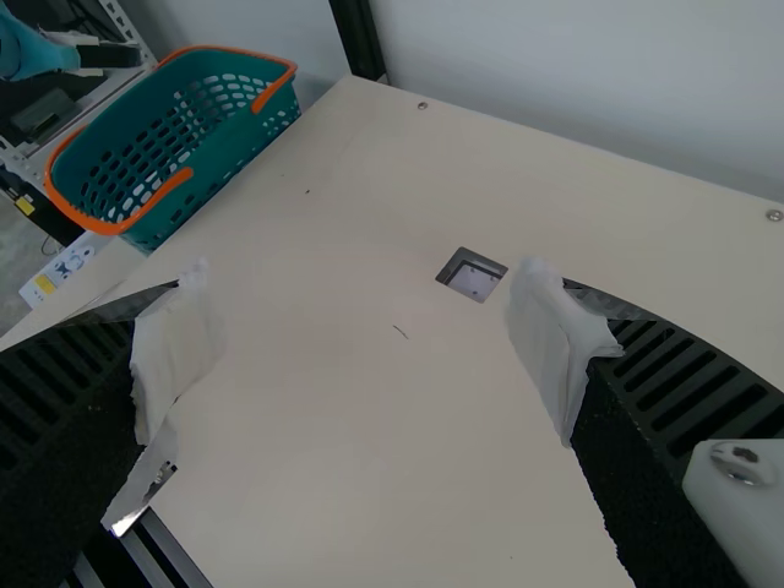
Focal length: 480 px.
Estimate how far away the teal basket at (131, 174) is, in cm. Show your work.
True size ~ 38.7 cm
Opposite edges: (79, 224), (260, 55)
Size in the image = sqrt((260 - 79)**2 + (224 - 55)**2) = 248 px
Depth = focal length * true size / size in the image = 480 * 38.7 / 248 = 74.9 cm
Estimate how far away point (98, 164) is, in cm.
77.1
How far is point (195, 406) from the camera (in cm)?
51.3
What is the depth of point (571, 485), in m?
0.39
